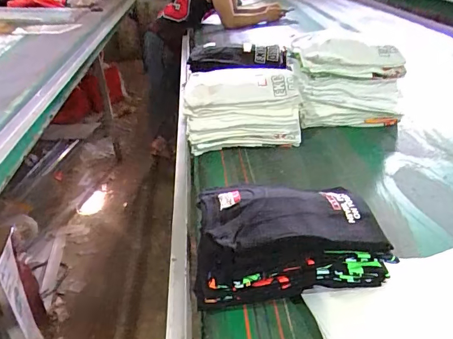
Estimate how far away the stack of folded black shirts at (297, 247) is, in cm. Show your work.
Endpoints: (194, 288), (398, 260)
Physical size ~ 35.0 cm
Size in the image = sqrt((398 - 194)**2 + (288 - 260)**2) = 206 px
Focal length ~ 410 px
Depth = focal length * physical size / size in the image = 410 * 35.0 / 206 = 69.7 cm
